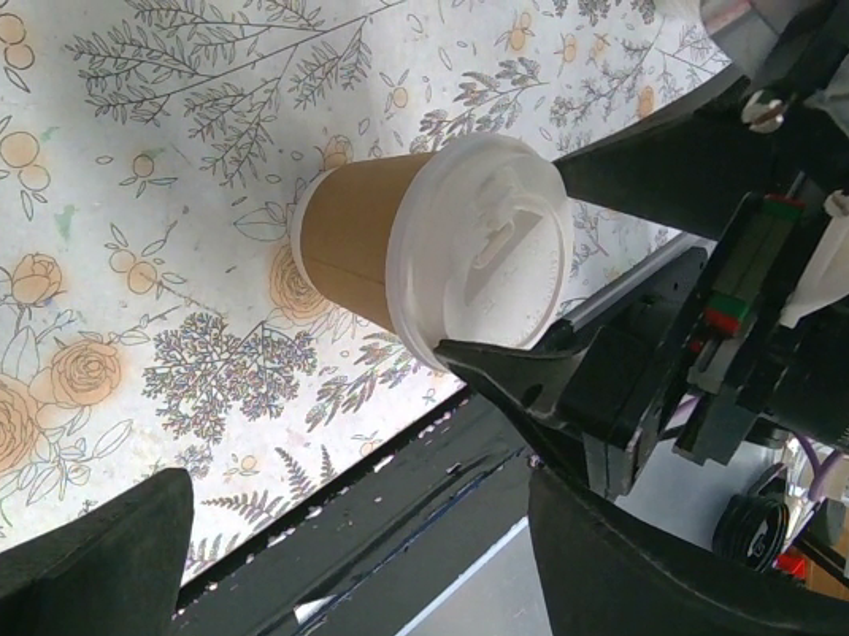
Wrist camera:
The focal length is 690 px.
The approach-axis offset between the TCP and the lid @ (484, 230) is 0.112 meters.
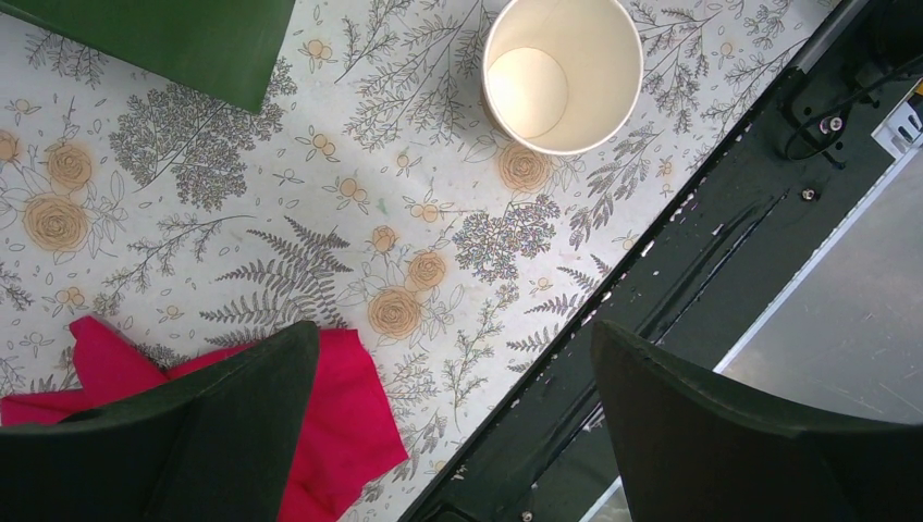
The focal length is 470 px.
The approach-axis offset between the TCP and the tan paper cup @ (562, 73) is 0.231 meters.
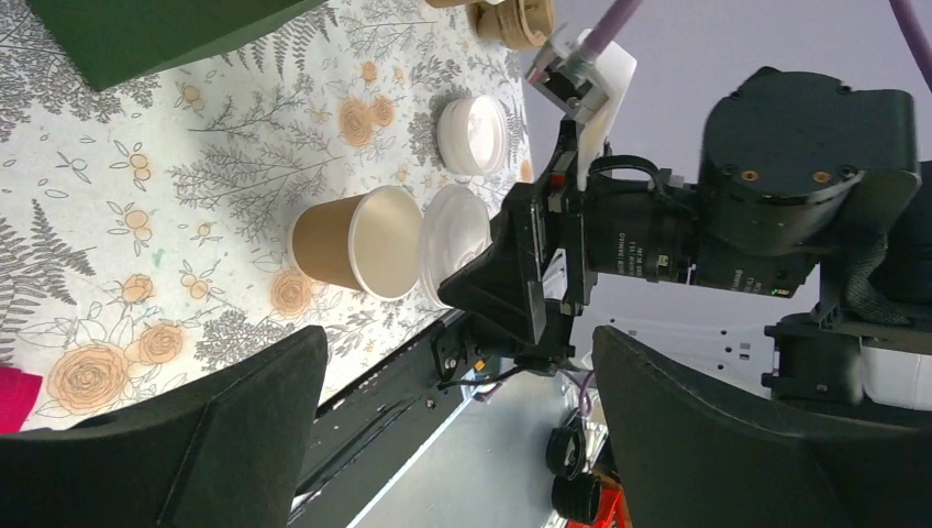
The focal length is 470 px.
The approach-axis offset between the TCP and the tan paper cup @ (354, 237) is 0.143 meters.
